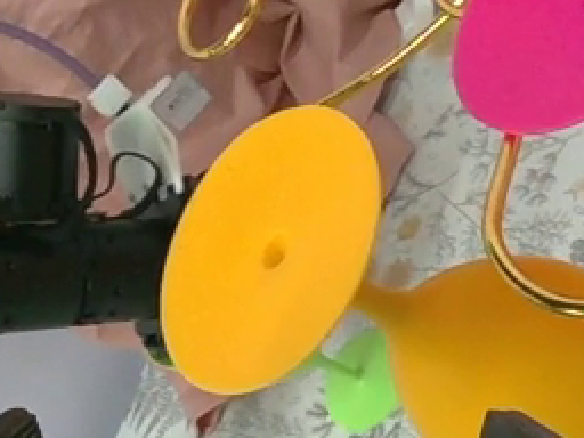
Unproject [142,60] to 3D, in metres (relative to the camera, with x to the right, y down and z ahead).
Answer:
(-0.113, -0.117, 0.750)

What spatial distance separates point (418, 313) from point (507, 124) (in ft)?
0.250

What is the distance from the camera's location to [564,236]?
0.624m

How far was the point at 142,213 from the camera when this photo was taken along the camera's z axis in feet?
1.796

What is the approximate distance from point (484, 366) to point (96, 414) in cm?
71.6

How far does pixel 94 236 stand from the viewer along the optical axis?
513 mm

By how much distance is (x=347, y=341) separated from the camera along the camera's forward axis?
2.388 feet

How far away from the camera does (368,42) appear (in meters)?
0.808

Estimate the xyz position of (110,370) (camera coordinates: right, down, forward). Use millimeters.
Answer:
(-175, 147, 939)

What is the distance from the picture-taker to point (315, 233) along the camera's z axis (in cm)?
23.5

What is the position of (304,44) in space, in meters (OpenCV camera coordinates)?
(0.009, -0.142, 0.831)

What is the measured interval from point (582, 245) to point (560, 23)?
1.331ft

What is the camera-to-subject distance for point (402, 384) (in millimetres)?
291

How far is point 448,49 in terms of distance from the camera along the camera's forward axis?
0.780m

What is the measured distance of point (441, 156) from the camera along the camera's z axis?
73.9 centimetres
